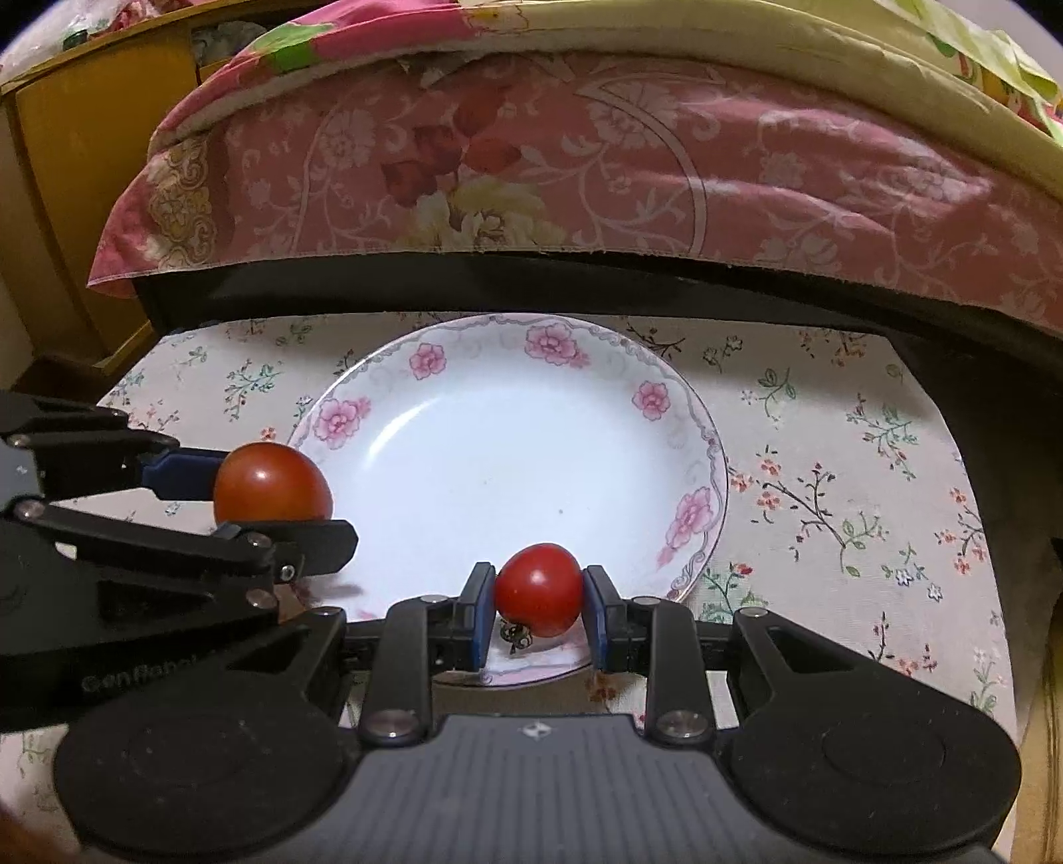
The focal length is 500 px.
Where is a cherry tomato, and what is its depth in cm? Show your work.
Location: (539, 589)
Edges: (522, 626), (563, 548)
Size in pixels = √((563 − 522)² + (626 − 548)²) = 88 px
Actual size ≈ 2.5 cm
Distance from the camera = focal length × actual size ÷ size in pixels = 500 × 2.5 ÷ 88 = 14.2 cm
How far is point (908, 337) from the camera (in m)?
0.22
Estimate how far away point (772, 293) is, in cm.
23.4
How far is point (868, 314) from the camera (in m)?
0.22
